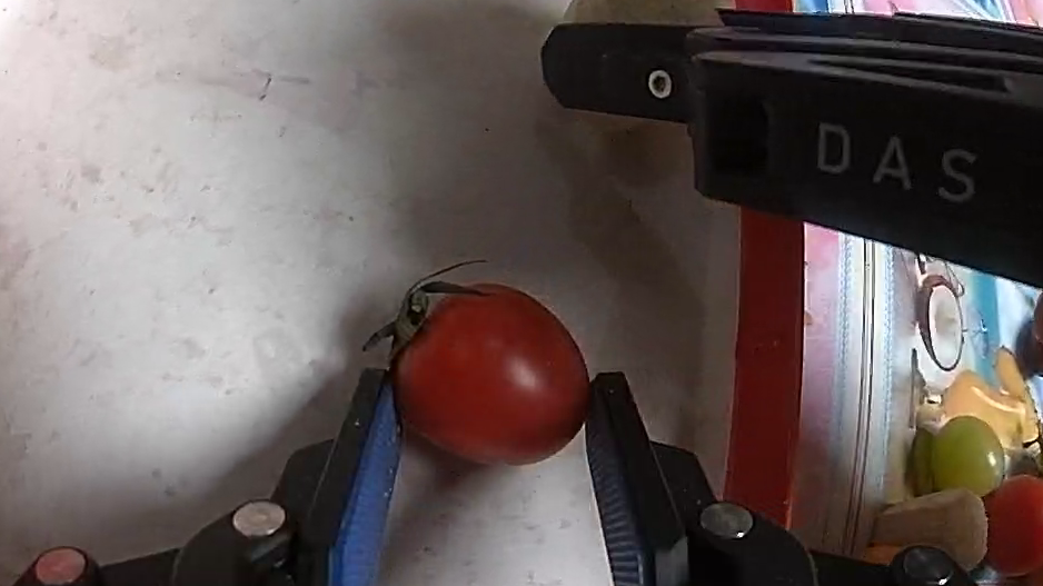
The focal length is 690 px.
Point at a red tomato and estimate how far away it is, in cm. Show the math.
Location: (490, 381)
Endpoints: (413, 335), (583, 420)
Span in pixels = √((583 - 413)² + (420 - 335)²) = 190 px
Physical span ≈ 3.1 cm
Distance = focal length · physical span / span in pixels = 690 · 3.1 / 190 = 11.3 cm
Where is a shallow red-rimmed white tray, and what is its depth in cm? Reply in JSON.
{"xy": [200, 75], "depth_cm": 13.9}
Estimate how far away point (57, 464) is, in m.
0.101
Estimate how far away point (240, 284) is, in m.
0.126
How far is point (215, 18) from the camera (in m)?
0.146
